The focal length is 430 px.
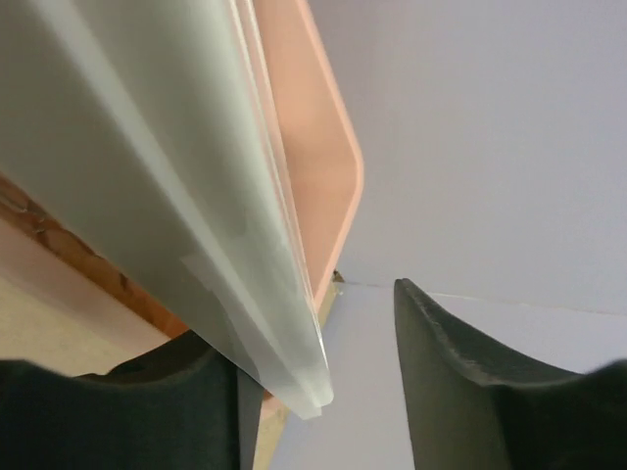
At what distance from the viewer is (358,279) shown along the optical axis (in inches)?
26.92

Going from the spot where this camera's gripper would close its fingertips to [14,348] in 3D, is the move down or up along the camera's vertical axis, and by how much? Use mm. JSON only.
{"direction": "down", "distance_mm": 51}

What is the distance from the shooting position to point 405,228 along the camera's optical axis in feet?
1.777

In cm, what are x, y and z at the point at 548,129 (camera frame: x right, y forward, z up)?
(20.6, 36.1, 9.3)

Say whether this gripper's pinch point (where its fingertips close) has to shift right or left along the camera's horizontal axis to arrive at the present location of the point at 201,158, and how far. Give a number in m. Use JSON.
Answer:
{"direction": "left", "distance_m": 0.023}

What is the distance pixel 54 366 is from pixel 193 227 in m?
0.279

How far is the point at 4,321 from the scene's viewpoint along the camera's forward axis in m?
0.257

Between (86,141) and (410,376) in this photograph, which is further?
(410,376)

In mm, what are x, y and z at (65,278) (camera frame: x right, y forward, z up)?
(-79, 138, -14)

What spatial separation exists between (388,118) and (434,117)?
46mm

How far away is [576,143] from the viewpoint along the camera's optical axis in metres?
0.361

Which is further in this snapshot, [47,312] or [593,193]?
[593,193]

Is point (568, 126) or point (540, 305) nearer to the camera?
point (568, 126)

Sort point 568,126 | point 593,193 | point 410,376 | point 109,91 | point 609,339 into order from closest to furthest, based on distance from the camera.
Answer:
point 109,91 < point 410,376 < point 568,126 < point 593,193 < point 609,339

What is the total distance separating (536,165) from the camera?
394 mm

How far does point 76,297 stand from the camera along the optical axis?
14.2 cm

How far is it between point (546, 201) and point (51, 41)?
18.23 inches

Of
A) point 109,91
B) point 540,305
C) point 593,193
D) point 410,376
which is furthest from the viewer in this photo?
point 540,305

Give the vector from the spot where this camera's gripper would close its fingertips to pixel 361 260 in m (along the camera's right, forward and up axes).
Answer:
(0.066, 0.487, -0.021)

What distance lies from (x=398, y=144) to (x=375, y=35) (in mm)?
116

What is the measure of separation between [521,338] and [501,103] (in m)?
0.333

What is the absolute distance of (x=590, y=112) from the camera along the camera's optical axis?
33.6 cm

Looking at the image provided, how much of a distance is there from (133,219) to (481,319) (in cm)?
59.5

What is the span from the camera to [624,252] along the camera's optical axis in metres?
0.435

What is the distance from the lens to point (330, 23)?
0.365 m

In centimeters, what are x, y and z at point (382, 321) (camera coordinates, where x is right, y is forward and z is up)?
(10.5, 63.4, -13.0)

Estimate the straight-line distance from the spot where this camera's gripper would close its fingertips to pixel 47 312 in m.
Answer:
0.222
